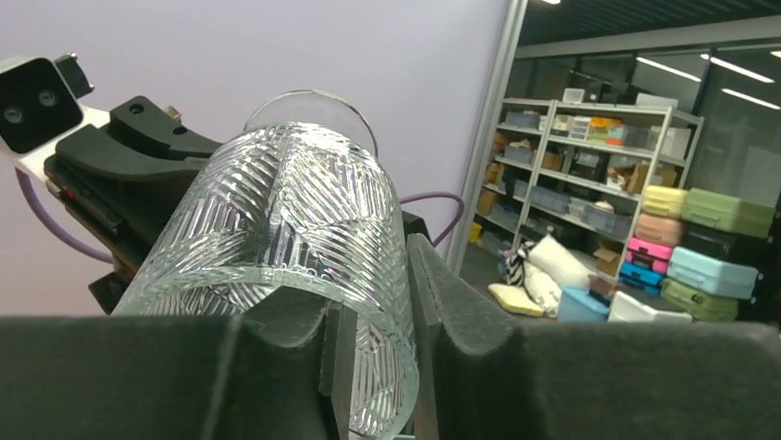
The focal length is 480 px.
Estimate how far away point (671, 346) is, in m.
0.033
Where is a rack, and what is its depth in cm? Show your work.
Position in the image: (643, 116)
Endpoints: (586, 230), (594, 104)
Size in the image = sqrt((594 - 586)^2 + (230 - 104)^2) = 126 px
Actual size: about 116.9 cm
Distance from the camera = focal length * actual size / size in the image = 480 * 116.9 / 126 = 445.3 cm
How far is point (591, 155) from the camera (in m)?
4.416
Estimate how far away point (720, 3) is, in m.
3.696
